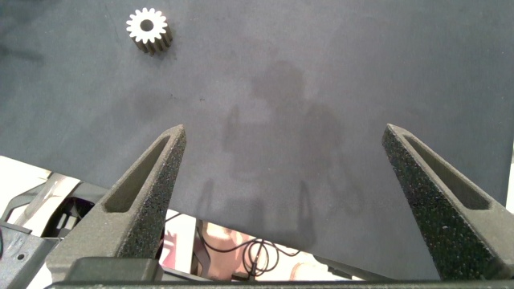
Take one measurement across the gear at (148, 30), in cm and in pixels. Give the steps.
Physical span ≈ 4.0 cm
Opposite edges: (131, 37), (167, 23)
Span in pixels = √((167 − 131)² + (37 − 23)²) = 39 px
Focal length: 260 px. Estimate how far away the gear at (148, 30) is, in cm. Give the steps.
Distance = focal length × physical span ÷ span in pixels = 260 × 4.0 ÷ 39 = 26.7 cm
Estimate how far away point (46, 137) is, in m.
0.273
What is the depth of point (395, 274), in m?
0.281
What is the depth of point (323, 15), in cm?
32.4
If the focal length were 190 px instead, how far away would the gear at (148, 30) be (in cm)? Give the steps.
Distance = focal length × physical span ÷ span in pixels = 190 × 4.0 ÷ 39 = 19.5 cm
